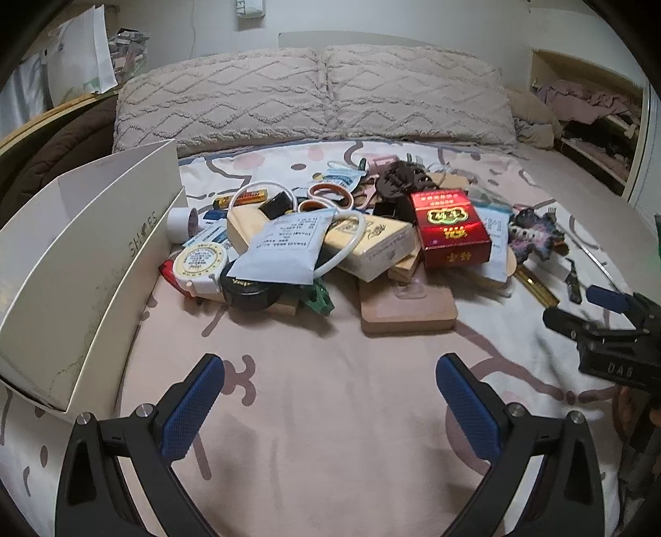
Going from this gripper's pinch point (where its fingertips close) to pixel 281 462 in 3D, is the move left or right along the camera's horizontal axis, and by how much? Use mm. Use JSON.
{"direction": "left", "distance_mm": 25}

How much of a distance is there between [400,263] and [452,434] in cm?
12.6

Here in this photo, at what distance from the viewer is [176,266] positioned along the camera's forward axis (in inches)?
7.45

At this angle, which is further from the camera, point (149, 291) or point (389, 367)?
point (149, 291)

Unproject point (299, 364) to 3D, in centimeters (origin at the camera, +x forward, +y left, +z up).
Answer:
(16.1, 1.9, -5.4)

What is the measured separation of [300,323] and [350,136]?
0.570 metres

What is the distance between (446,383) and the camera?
94 millimetres

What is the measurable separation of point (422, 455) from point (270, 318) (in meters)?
0.142

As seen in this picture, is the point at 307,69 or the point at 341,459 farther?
the point at 307,69

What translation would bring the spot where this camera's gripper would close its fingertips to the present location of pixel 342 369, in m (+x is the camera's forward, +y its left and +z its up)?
(0.027, -0.009, -0.021)

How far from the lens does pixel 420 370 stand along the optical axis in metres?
0.152

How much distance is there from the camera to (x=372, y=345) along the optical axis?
0.169 meters

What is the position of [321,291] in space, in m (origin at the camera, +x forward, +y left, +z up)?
(0.171, 0.005, -0.005)

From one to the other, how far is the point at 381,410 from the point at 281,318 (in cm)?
9.9

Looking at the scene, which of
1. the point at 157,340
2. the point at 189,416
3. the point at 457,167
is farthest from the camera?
the point at 457,167

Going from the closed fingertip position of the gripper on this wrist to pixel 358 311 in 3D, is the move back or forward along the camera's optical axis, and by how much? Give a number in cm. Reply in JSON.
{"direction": "forward", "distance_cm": 6.1}

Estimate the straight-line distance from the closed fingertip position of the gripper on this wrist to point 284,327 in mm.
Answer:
61

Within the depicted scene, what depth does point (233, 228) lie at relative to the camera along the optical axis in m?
0.226

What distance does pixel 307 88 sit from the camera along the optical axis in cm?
54.2

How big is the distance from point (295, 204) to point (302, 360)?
180 millimetres

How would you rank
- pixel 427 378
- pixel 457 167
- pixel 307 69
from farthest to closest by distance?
pixel 307 69, pixel 457 167, pixel 427 378

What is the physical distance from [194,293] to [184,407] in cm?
13.5

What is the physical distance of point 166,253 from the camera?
0.244m

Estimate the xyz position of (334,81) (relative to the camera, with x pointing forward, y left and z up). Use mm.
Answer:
(570, -18, 588)

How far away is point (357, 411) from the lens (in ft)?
0.447

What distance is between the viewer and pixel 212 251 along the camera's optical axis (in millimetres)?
203

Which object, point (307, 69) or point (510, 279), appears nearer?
point (510, 279)
